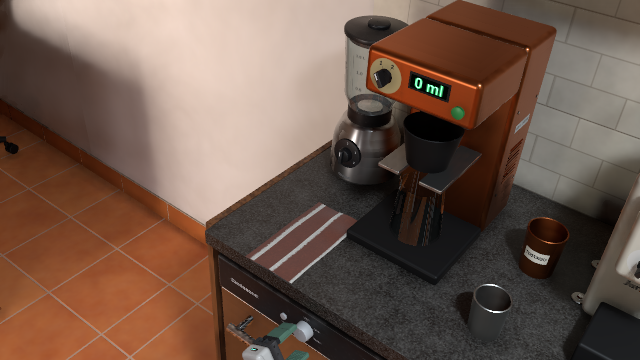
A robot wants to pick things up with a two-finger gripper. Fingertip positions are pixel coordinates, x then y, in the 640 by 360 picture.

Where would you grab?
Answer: [[521, 234], [567, 249]]

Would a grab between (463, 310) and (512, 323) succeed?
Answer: Yes

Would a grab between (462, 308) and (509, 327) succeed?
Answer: Yes

